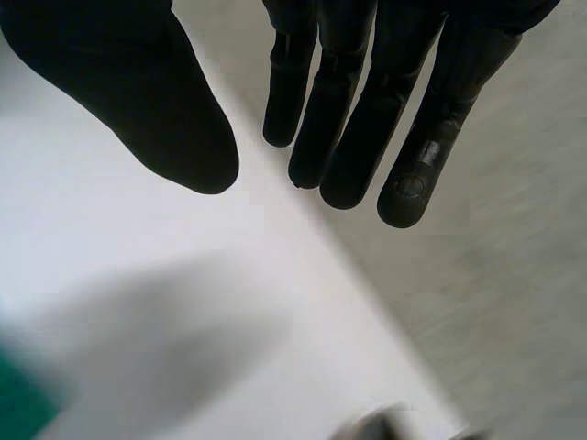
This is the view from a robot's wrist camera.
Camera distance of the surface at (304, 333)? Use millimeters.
384 millimeters
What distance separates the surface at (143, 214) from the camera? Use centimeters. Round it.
31 centimeters
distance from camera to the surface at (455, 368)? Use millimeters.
515 millimeters
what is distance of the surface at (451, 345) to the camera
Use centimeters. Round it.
52 centimeters
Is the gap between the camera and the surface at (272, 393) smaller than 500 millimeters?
Yep
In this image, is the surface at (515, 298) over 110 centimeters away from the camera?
Nope
